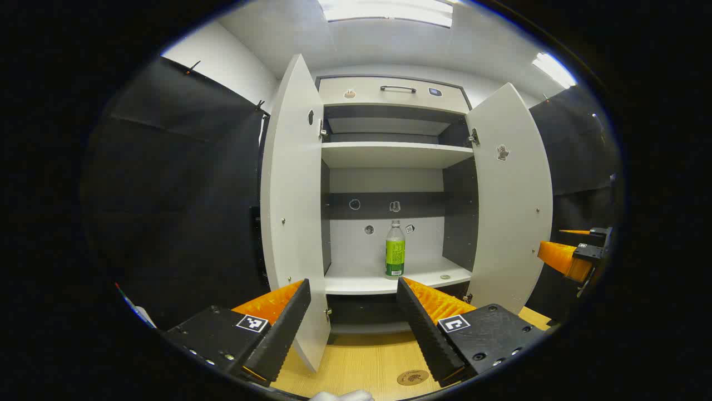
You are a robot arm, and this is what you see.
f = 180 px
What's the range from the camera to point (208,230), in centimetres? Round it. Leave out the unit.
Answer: 59
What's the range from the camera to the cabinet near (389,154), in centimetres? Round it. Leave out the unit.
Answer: 50
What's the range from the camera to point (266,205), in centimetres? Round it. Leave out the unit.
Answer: 18
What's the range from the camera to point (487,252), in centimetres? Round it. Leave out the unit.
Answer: 37
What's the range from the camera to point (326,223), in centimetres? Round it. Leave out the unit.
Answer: 59
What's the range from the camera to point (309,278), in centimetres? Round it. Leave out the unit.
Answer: 30
